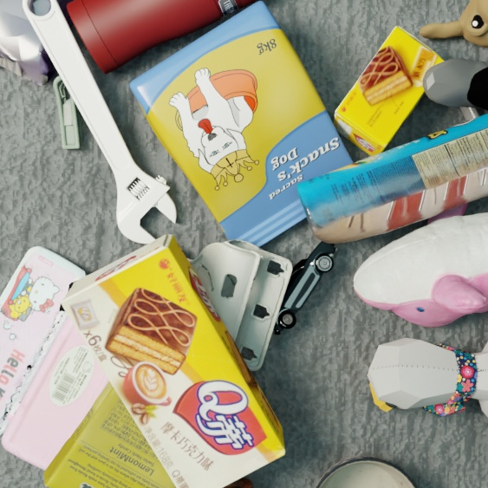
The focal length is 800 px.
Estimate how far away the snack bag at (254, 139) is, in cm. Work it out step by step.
Edge pixels: (192, 43), (304, 220)
Real span: about 21.1 cm
Apparent span = sqrt((304 - 192)^2 + (220 - 43)^2) = 209 px
Distance = focal length * real span / apparent span = 800 * 21.1 / 209 = 80.8 cm
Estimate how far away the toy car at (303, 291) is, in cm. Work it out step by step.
Edge pixels: (332, 244), (273, 333)
Real span: about 11.1 cm
Apparent span = sqrt((332 - 273)^2 + (333 - 244)^2) = 107 px
Distance = focal length * real span / apparent span = 800 * 11.1 / 107 = 83.0 cm
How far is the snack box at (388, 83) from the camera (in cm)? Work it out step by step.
Edge pixels: (421, 41), (350, 141)
Real span: about 12.4 cm
Apparent span = sqrt((421 - 350)^2 + (141 - 41)^2) = 123 px
Distance = focal length * real span / apparent span = 800 * 12.4 / 123 = 80.7 cm
